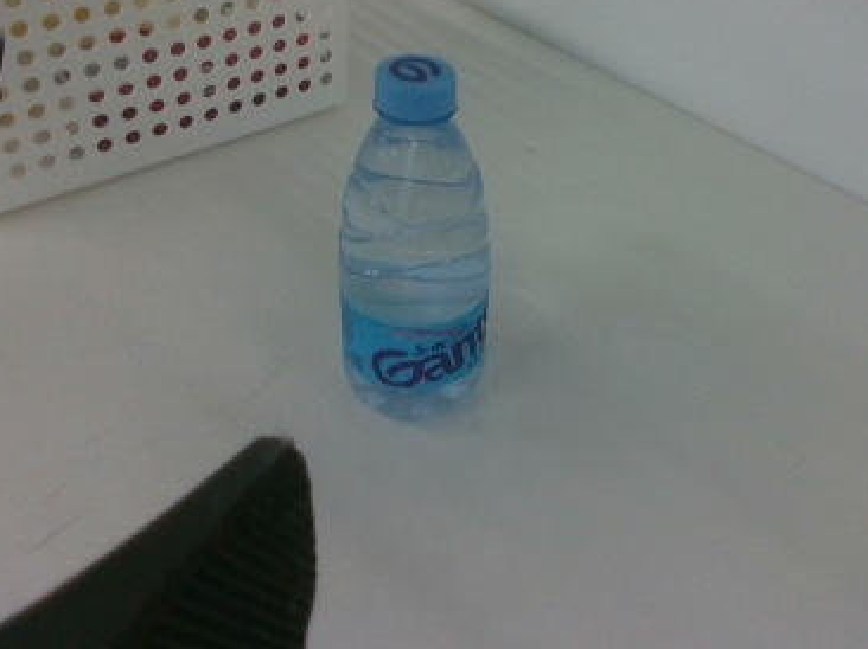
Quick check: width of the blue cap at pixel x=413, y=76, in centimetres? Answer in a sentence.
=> The width across the blue cap at pixel x=413, y=76 works out to 2.9cm.
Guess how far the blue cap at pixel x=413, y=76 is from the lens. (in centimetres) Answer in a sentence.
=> The blue cap at pixel x=413, y=76 sits 40.7cm from the camera.
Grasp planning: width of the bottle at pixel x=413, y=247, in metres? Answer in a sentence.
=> The real-world width of the bottle at pixel x=413, y=247 is close to 0.059m.
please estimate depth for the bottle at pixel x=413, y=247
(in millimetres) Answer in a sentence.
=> The bottle at pixel x=413, y=247 lies at roughly 427mm from the camera.
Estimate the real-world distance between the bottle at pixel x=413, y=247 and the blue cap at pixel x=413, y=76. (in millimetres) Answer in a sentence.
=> Measured in 3D, the distance from the bottle at pixel x=413, y=247 to the blue cap at pixel x=413, y=76 is 68mm.
